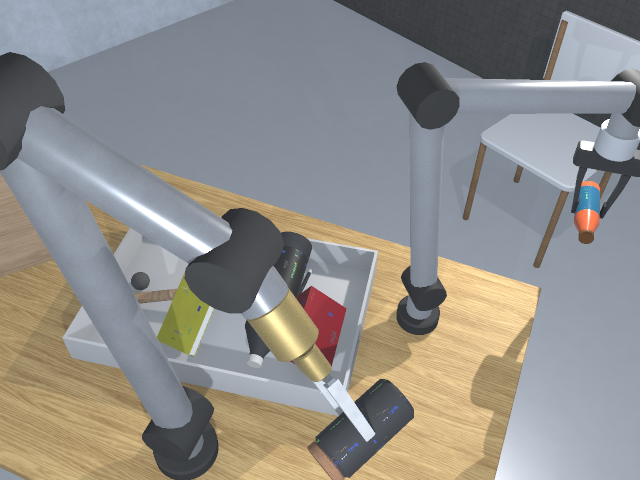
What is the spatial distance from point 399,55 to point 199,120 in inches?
50.83

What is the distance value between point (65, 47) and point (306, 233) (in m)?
2.693

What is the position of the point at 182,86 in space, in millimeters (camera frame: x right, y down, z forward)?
(-769, -859, 3593)

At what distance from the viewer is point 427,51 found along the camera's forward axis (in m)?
3.872

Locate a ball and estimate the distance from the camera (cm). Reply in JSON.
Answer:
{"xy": [140, 281], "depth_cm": 149.3}

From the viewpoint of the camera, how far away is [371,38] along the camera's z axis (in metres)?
3.972

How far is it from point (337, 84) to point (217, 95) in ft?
2.209

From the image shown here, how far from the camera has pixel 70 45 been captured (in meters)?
3.687

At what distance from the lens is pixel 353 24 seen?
4.090 metres

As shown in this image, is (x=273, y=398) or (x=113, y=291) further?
(x=273, y=398)

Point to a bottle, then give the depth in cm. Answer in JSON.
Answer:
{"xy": [587, 212], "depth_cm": 135.0}

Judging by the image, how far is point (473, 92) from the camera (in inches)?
39.88

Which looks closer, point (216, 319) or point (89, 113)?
point (216, 319)

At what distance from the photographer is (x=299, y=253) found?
141.9 cm

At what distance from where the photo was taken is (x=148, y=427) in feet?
3.719

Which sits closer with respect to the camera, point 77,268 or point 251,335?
point 77,268

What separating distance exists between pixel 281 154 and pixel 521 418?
167.8 cm

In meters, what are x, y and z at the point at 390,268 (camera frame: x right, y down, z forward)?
(0.173, 0.070, 1.580)

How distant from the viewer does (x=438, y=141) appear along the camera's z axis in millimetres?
1057
